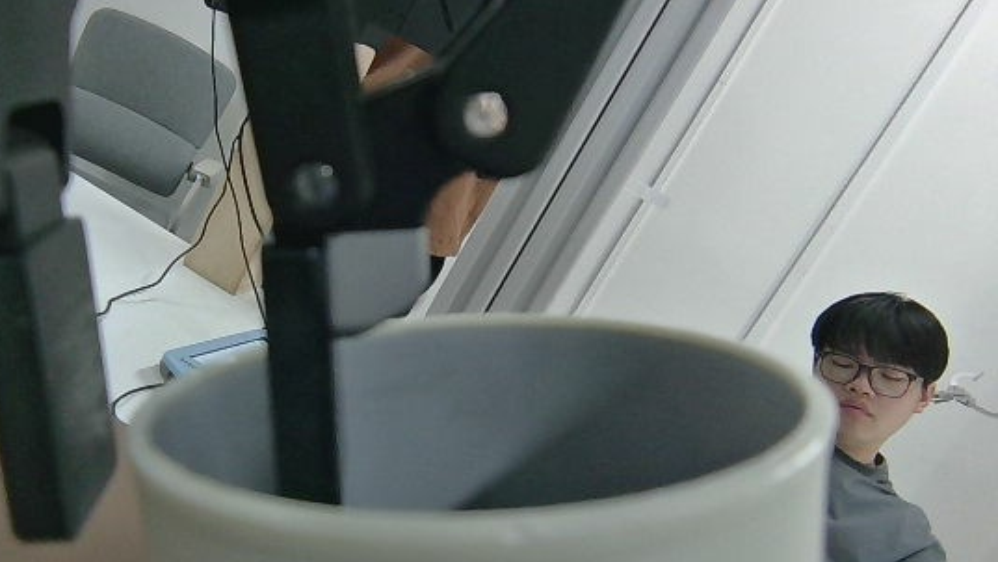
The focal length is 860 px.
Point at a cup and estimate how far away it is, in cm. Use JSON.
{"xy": [571, 546], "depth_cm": 8.3}
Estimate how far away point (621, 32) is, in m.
0.467
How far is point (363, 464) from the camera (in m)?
0.163
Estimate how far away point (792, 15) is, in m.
2.178
